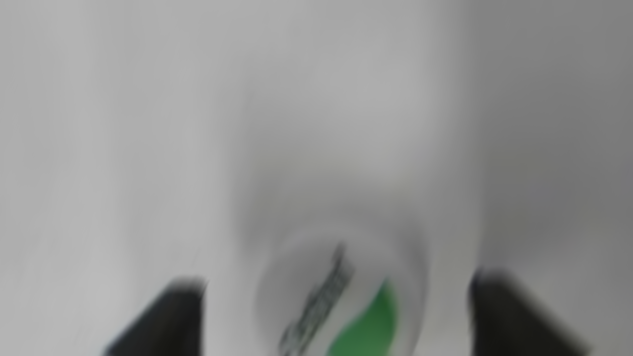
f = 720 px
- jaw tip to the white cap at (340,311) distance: 0.8cm
